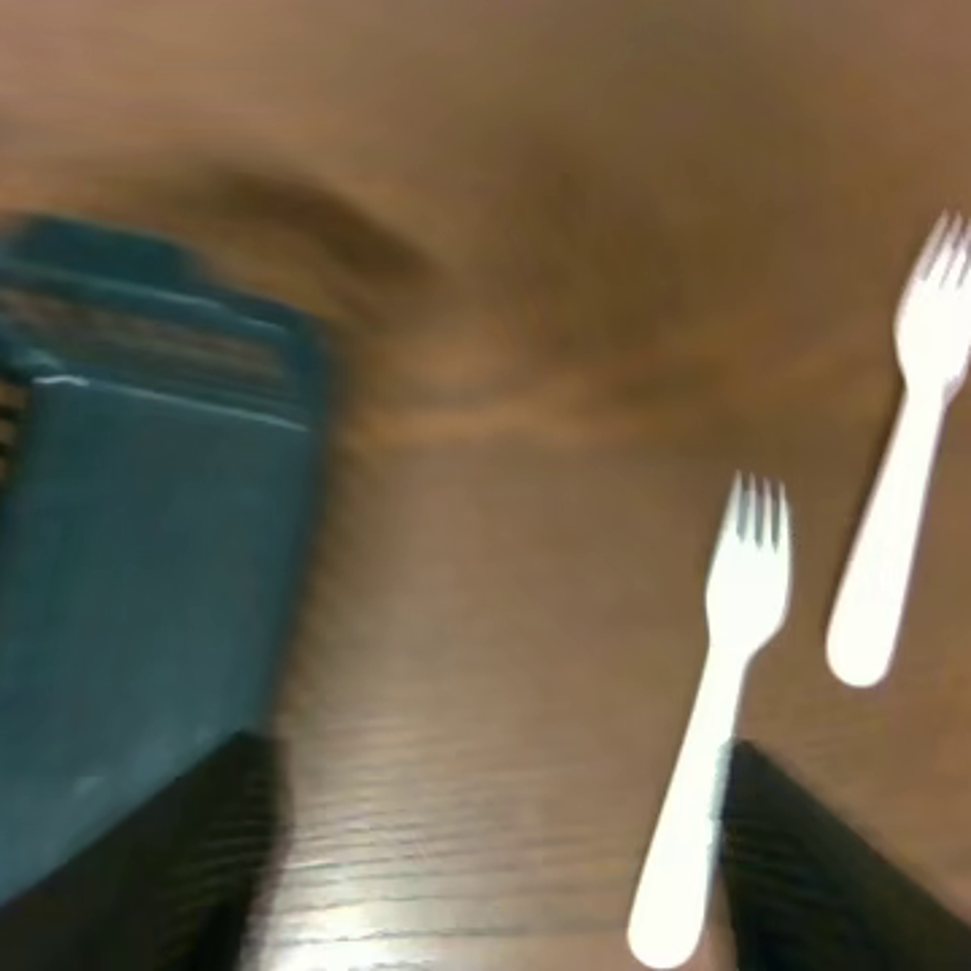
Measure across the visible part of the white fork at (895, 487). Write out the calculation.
Real size ≈ 17.7 cm
Edge pixels: (847, 682), (963, 218)
Size in pixels = √((963 − 847)² + (682 − 218)²) = 478 px
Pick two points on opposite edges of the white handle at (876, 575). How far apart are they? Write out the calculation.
Real size ≈ 10.6 cm
Edge pixels: (850, 682), (922, 395)
Size in pixels = √((922 − 850)² + (682 − 395)²) = 296 px
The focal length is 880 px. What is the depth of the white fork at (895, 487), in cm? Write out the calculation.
Depth = focal length × real size ÷ size in pixels = 880 × 17.7 ÷ 478 = 32.6 cm
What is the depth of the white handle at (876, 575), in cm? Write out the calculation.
Depth = focal length × real size ÷ size in pixels = 880 × 10.6 ÷ 296 = 31.5 cm
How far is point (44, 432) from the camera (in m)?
0.300
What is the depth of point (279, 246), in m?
0.314
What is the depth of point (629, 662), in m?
0.298
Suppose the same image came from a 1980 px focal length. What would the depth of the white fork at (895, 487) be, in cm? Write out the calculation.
Depth = focal length × real size ÷ size in pixels = 1980 × 17.7 ÷ 478 = 73.3 cm
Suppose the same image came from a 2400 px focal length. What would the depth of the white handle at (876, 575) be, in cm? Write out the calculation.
Depth = focal length × real size ÷ size in pixels = 2400 × 10.6 ÷ 296 = 85.9 cm
